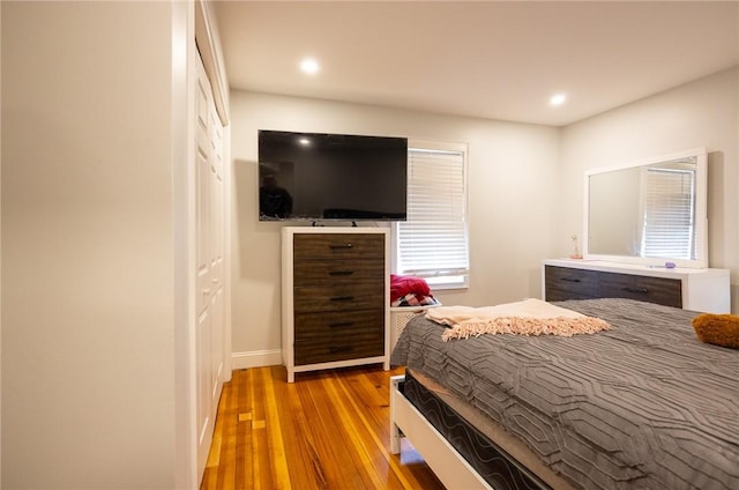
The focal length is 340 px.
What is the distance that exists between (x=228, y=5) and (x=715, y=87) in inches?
144

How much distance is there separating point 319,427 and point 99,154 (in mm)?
1870

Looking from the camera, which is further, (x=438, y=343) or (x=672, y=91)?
(x=672, y=91)

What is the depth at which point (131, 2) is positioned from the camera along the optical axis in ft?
2.64

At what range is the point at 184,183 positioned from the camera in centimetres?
95

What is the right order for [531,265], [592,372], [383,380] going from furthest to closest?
[531,265] > [383,380] > [592,372]

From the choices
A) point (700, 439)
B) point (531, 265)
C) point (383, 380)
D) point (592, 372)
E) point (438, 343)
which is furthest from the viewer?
point (531, 265)

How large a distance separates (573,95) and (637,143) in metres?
0.81

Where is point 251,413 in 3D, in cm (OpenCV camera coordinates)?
(-78, 111, 225)

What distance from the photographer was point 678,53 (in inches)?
96.4

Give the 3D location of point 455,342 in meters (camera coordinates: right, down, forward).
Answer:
(0.35, 0.39, 1.38)

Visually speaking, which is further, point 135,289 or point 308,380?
point 308,380

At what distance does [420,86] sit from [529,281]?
8.23 feet

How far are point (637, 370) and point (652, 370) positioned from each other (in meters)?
0.04

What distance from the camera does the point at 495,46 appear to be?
235 cm

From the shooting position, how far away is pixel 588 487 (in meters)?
0.78

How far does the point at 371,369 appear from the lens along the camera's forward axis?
2.98m

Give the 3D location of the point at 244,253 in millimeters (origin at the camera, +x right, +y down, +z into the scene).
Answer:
(-1101, 76, 3004)

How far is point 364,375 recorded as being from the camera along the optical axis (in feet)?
9.40

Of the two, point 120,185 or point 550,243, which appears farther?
point 550,243

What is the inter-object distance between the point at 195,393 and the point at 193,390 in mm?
127

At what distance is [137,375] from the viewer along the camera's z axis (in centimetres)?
81

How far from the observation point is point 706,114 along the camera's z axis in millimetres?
2787
